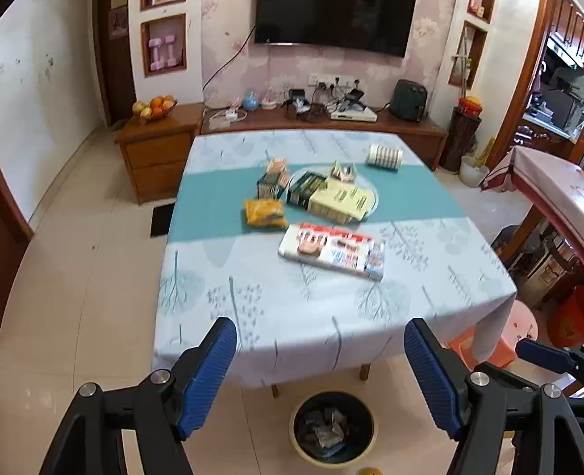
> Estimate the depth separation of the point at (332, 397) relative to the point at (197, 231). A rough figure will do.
21 cm
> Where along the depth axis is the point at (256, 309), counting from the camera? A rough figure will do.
39 cm
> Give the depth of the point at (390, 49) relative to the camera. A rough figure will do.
158 cm
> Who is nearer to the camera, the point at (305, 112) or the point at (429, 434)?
the point at (429, 434)
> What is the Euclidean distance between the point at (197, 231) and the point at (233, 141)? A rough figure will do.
37 cm
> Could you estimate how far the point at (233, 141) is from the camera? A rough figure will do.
75 cm
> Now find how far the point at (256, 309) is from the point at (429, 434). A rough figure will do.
91 cm
